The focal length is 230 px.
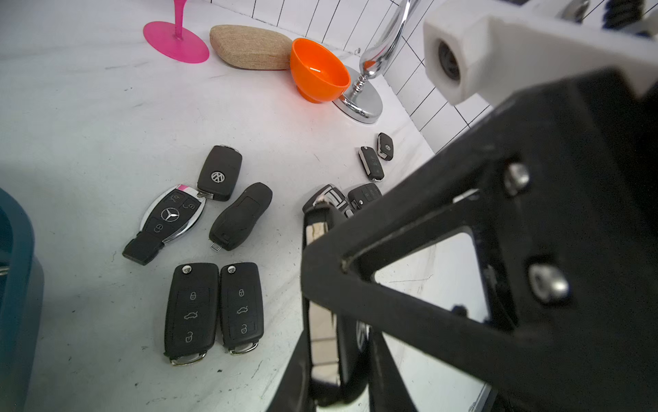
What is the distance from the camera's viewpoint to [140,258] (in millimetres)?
177

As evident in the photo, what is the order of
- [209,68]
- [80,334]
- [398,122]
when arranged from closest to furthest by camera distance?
[80,334]
[209,68]
[398,122]

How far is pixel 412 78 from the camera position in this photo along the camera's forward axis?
67.4 centimetres

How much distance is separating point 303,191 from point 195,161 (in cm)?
12.7

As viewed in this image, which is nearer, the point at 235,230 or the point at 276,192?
the point at 235,230

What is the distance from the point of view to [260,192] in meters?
0.254

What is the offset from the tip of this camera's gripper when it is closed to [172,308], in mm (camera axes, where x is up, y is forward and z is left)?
(-20, 74, 124)

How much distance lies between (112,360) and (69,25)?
1.073 feet

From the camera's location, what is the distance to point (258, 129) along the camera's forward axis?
0.322 m

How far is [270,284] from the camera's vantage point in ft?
0.757

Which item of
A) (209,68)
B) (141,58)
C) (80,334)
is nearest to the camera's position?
(80,334)

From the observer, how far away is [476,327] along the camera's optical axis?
5.1 centimetres

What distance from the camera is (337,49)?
2.061 ft

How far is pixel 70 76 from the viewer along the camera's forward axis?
0.739ft

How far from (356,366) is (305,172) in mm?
276

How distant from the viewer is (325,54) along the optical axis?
0.434 m

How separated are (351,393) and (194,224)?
209mm

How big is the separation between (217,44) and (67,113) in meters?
0.197

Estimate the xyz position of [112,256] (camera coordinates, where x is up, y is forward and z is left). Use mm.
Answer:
(-36, 179, 177)

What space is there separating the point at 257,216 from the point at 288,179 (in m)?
0.082

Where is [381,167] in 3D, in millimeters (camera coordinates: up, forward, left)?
(70, 444, -80)

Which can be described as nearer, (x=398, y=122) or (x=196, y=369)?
(x=196, y=369)

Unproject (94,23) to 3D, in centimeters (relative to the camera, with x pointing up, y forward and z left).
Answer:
(19.7, 26.6, 28.4)

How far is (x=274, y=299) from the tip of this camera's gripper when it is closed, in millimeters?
150

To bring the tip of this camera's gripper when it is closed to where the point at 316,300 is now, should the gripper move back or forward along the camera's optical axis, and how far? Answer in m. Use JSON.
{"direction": "back", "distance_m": 0.020}

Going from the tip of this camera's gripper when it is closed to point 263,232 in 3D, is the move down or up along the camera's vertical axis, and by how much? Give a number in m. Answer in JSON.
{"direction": "up", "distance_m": 0.024}

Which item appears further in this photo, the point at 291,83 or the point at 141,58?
the point at 291,83
